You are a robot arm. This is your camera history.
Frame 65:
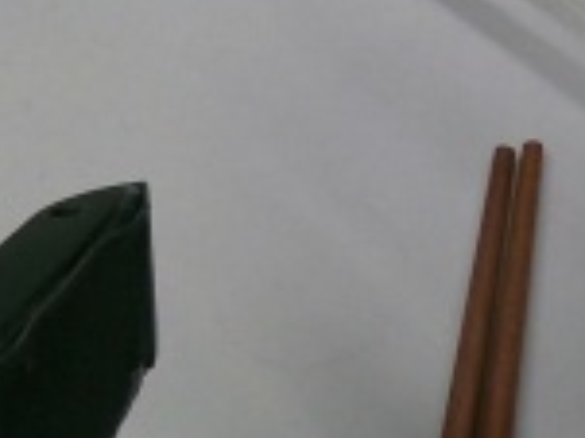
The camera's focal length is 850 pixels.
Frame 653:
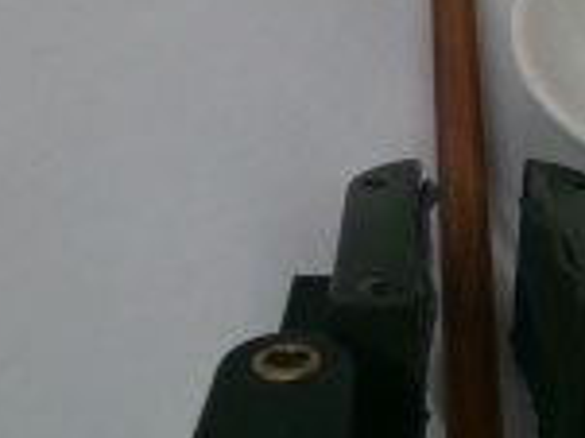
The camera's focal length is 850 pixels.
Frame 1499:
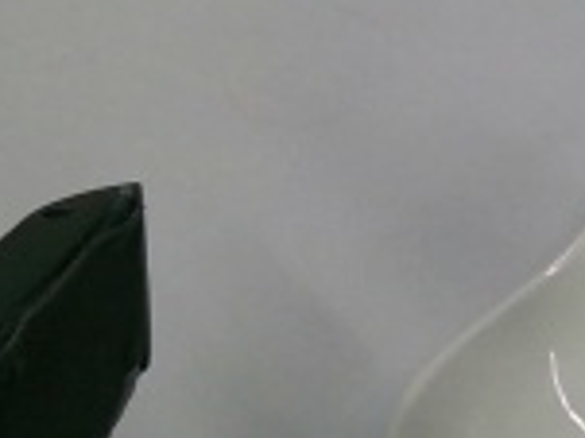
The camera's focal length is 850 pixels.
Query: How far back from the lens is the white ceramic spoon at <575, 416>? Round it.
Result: 5 inches
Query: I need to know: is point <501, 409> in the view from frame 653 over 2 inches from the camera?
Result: yes
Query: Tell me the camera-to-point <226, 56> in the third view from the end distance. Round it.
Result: 8 inches
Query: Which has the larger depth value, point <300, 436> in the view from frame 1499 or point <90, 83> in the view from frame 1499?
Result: point <90, 83> in the view from frame 1499
